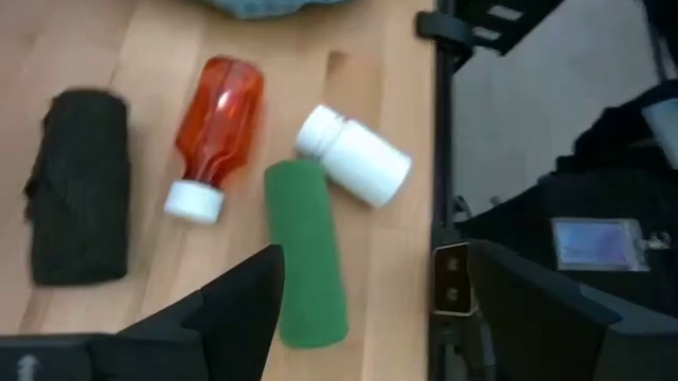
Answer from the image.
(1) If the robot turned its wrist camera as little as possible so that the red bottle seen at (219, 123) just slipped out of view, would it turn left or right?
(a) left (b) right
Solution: b
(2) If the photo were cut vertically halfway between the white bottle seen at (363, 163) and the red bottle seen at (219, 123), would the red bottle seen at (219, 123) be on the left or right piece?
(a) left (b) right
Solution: a
